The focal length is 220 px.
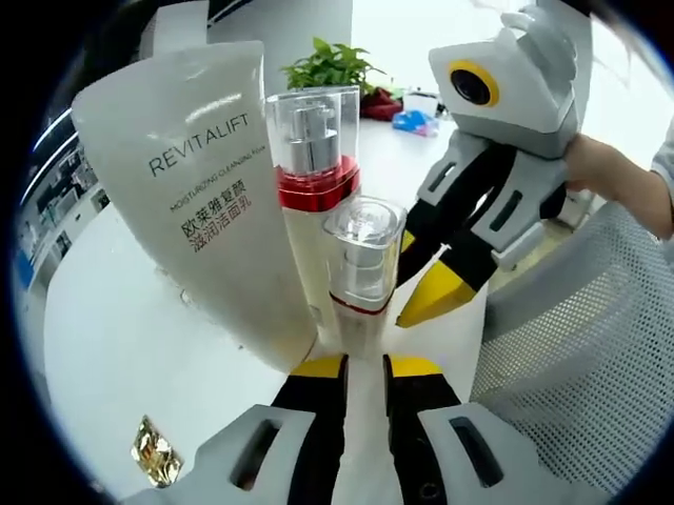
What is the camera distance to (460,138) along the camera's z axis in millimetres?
125

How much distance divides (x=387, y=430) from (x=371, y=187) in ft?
1.044

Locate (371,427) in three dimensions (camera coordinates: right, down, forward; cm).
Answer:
(0.9, 11.8, 12.3)

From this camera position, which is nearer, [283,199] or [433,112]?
[283,199]

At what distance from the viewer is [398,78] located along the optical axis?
1510 millimetres

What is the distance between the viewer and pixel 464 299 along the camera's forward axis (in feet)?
0.342

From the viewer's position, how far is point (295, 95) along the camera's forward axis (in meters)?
0.062

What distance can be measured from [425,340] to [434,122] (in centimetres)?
69.2

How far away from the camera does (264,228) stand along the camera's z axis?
68mm

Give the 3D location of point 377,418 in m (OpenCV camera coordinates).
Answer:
(0.013, 0.112, 0.128)

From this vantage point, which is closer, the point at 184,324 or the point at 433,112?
the point at 184,324

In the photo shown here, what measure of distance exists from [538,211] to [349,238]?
91 millimetres

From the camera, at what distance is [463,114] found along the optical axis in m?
0.101

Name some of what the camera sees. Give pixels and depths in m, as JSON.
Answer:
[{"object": "taller red-collared bottle", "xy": [313, 200], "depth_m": 0.085}, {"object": "cleanser tube", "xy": [200, 210], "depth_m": 0.044}, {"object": "small pump bottle", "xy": [361, 276], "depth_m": 0.084}]

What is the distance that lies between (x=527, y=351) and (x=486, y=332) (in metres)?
0.052

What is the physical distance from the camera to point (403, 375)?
8.3 centimetres

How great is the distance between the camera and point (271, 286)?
3.13 inches
